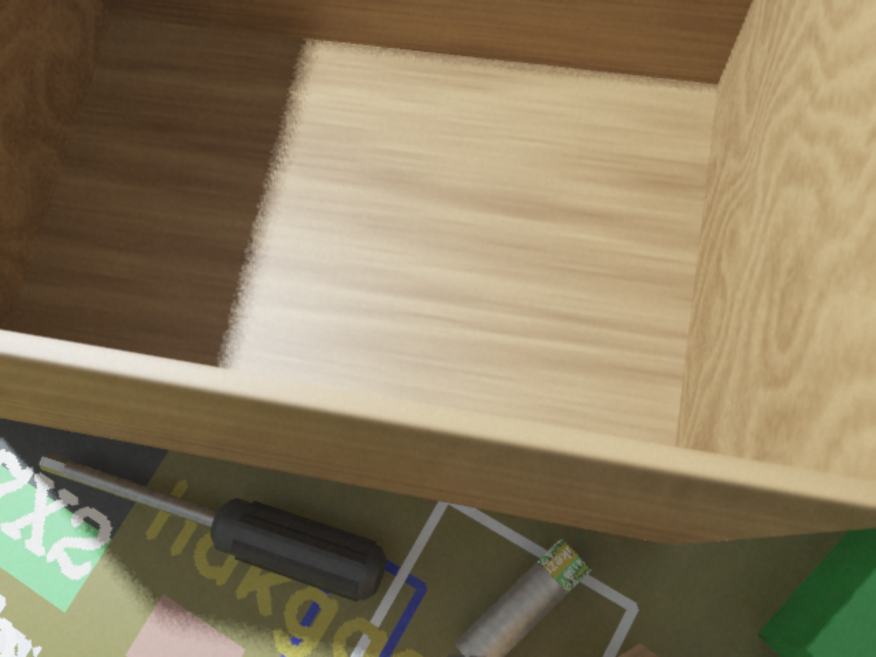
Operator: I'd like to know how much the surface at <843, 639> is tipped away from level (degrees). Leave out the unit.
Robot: 0
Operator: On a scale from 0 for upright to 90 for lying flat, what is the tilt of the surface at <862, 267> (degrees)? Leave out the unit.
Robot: 0
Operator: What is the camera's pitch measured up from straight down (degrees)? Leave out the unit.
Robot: 16
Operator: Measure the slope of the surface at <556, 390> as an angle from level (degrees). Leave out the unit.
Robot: 0
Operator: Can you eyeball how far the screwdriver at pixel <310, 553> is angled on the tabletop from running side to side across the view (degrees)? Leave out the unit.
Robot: 18
